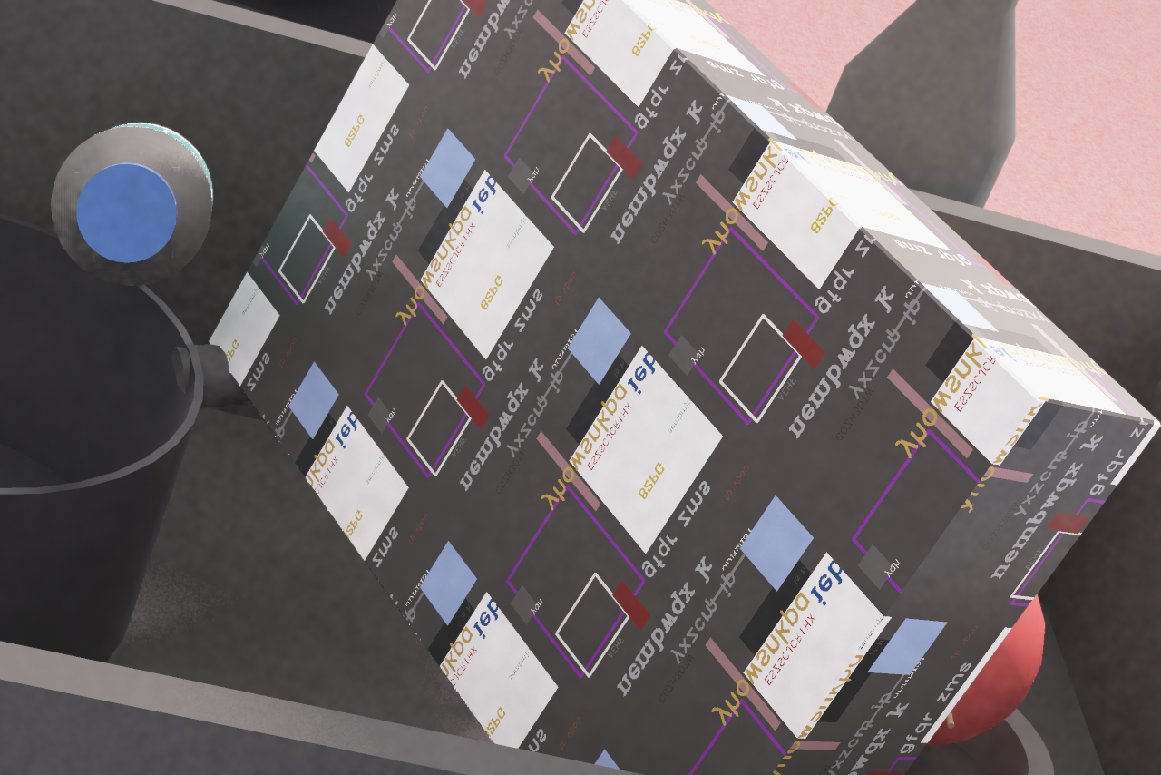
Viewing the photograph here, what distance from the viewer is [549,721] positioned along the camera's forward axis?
28.41 inches

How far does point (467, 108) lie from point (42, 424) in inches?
9.33

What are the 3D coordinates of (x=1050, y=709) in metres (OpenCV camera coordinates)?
(0.192, 0.131, 1.012)

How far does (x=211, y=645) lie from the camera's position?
87.6 cm

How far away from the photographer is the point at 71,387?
907 mm

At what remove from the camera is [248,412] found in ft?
3.28

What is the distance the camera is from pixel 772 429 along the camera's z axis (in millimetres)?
675

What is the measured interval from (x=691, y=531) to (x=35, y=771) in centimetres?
19.6

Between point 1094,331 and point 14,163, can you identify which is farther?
point 1094,331

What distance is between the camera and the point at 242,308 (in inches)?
33.50

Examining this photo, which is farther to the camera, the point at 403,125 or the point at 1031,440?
the point at 403,125

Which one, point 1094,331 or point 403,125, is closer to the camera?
point 403,125

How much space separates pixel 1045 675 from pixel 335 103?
0.38 m

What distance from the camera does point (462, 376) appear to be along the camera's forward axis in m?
0.77

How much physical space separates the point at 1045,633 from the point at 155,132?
18.32 inches

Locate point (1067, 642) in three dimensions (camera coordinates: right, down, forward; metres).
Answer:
(0.206, 0.108, 1.047)

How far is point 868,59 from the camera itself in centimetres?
100.1
